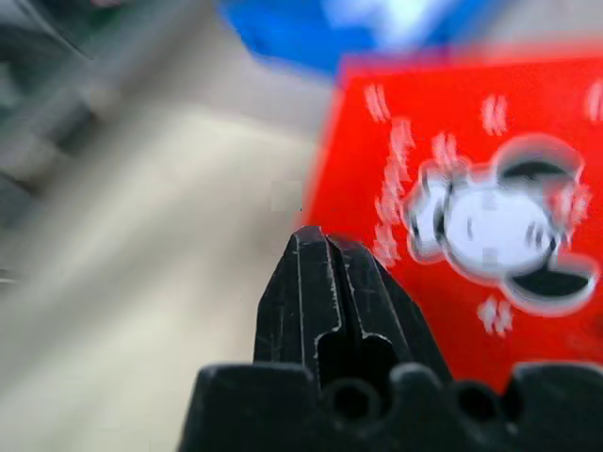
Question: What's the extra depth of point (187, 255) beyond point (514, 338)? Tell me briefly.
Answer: 7.2 in more distance.

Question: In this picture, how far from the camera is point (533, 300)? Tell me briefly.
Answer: Point (533, 300) sits about 4.1 in away.

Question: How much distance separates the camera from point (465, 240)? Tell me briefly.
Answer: Point (465, 240) sits about 4.6 in away.

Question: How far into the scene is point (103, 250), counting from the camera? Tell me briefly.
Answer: I'd say 12.4 in.

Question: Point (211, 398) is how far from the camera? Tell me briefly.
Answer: Its depth is about 1.8 in.

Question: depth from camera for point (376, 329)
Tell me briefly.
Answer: Roughly 2.4 in from the viewpoint.

